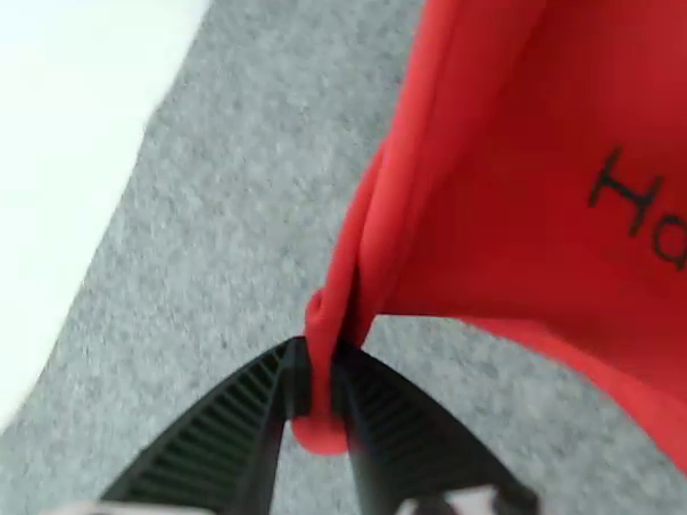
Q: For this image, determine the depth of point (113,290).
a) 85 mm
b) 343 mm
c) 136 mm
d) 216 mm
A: b)
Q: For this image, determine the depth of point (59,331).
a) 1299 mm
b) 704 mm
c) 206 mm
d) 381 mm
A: d)
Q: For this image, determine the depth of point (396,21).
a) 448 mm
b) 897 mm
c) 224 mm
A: c)
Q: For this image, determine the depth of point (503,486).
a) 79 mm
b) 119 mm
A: a)
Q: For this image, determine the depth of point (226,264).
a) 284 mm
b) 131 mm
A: a)
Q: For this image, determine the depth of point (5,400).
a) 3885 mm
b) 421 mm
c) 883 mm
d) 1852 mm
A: b)
